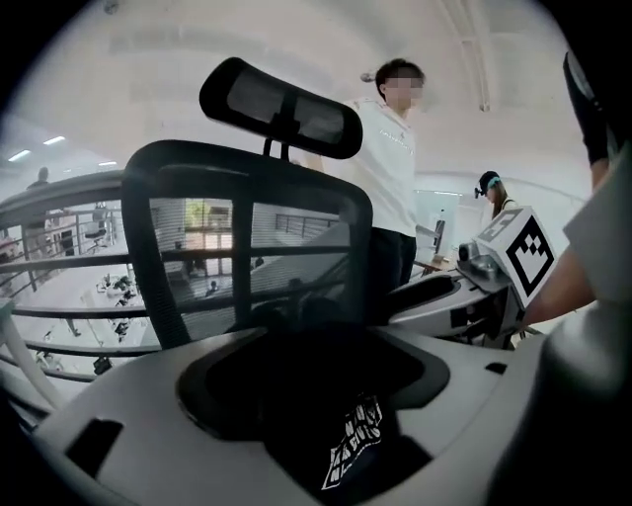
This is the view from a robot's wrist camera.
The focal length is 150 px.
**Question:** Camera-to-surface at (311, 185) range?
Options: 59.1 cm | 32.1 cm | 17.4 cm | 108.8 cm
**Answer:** 32.1 cm

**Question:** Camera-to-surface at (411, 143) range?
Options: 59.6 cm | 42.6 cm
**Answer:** 59.6 cm

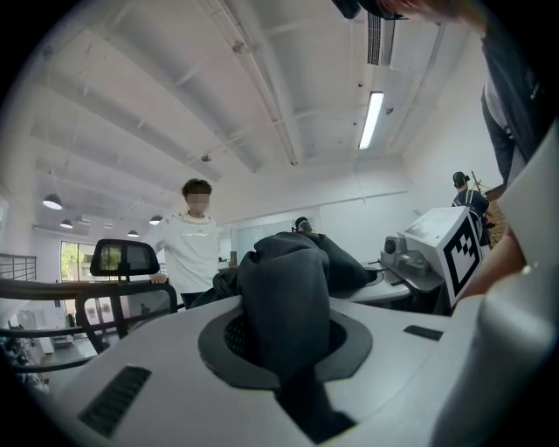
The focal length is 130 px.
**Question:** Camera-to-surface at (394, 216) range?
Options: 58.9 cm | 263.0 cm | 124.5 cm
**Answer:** 263.0 cm

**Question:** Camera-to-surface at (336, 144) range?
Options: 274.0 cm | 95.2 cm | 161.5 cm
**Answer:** 274.0 cm

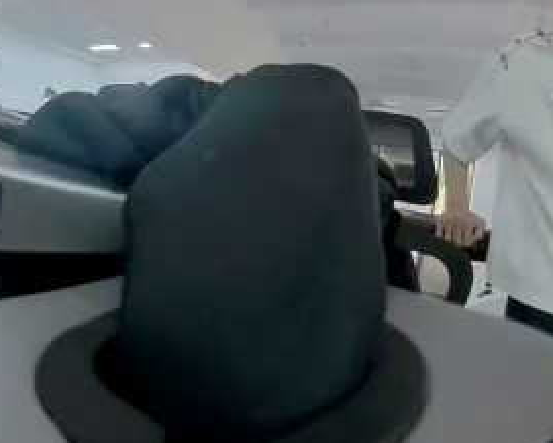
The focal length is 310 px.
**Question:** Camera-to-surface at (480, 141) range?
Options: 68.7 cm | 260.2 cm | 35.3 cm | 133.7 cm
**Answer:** 68.7 cm

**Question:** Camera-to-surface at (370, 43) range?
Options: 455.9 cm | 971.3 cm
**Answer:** 455.9 cm

